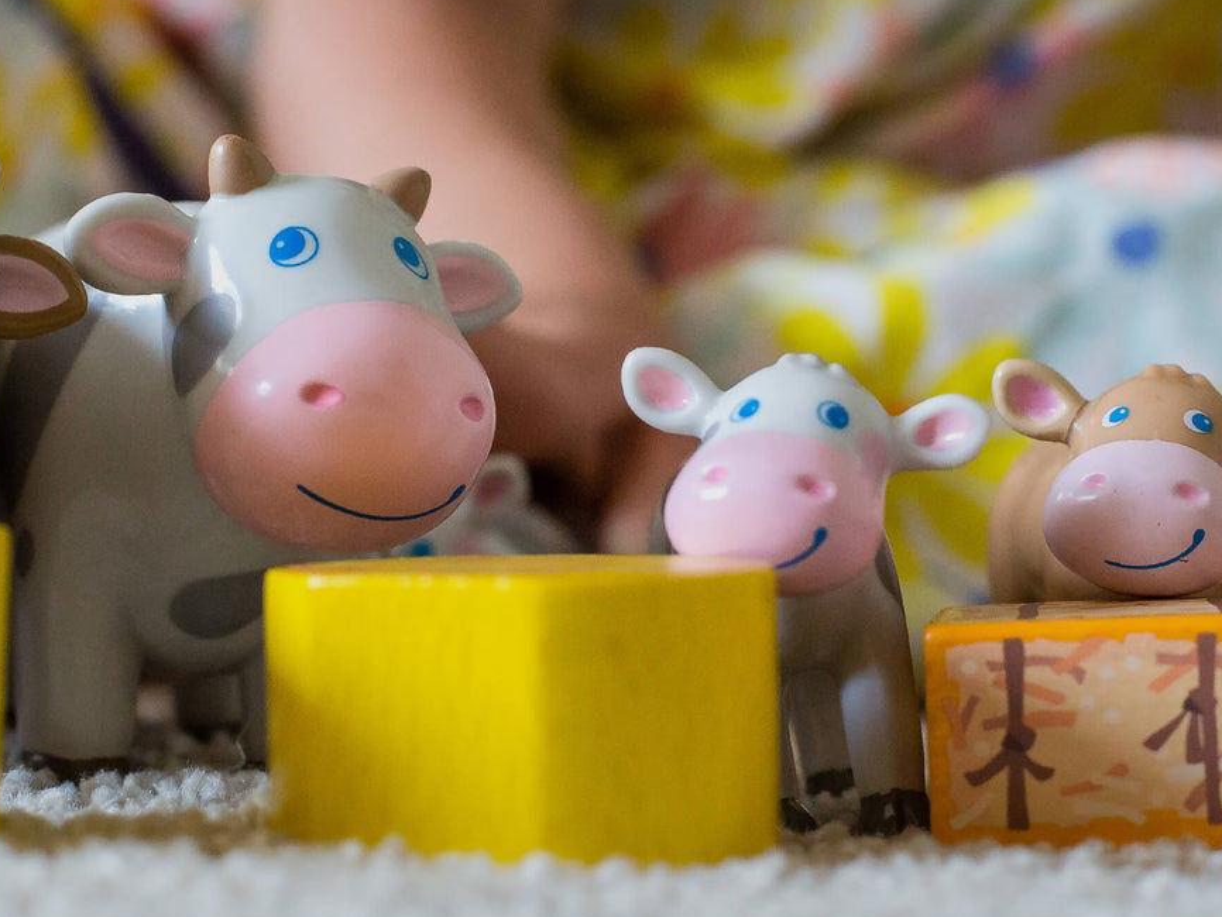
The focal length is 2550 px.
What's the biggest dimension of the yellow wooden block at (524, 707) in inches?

2.1 in

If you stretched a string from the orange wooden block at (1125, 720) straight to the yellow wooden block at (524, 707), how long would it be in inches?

2.8 in

